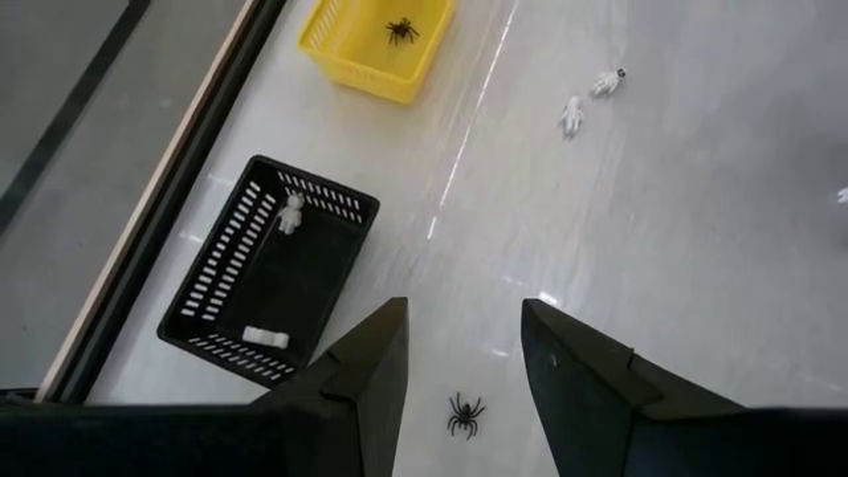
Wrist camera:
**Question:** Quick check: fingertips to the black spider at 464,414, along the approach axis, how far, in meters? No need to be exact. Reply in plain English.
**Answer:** For the fingertips to be even with the black spider at 464,414, the arm must advance 0.18 m.

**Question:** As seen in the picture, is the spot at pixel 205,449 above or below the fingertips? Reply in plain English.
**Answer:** The spot at pixel 205,449 appears below the fingertips in the picture.

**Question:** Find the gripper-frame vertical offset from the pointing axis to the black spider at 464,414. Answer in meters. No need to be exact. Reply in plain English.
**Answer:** In the gripper frame, the vertical correction needed to align with the black spider at 464,414 is 0.19 m down.

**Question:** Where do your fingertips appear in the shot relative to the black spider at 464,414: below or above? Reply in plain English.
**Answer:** In the shot, the fingertips are above the black spider at 464,414.

